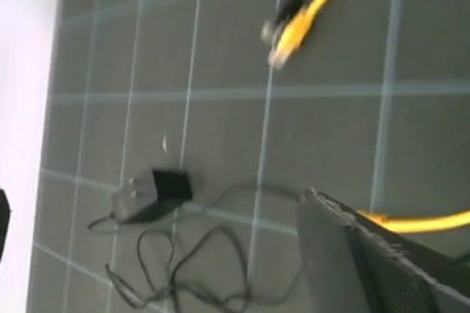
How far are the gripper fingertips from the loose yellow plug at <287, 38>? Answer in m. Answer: 0.286m
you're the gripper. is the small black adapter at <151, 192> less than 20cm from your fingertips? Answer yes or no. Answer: no
